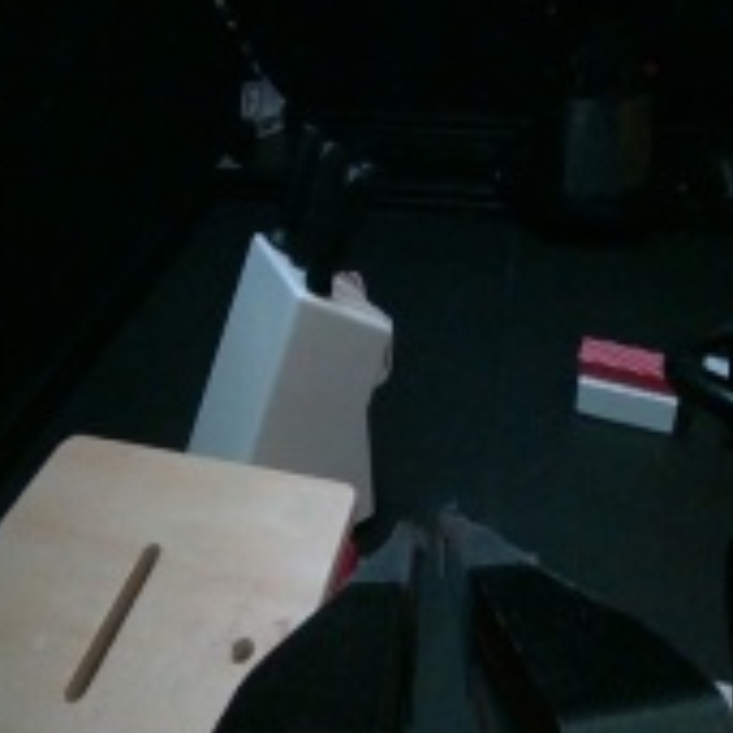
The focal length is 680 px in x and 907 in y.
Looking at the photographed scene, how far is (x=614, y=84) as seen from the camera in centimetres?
67.4

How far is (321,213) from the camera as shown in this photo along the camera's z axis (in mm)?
374

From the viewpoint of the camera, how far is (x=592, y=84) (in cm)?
67.8

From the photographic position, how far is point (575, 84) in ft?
2.25

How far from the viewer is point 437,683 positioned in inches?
13.99

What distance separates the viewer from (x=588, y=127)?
68.3 centimetres

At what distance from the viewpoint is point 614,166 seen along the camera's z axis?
0.69 meters

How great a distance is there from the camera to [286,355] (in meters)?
0.38

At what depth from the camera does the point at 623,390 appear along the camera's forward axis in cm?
50.6
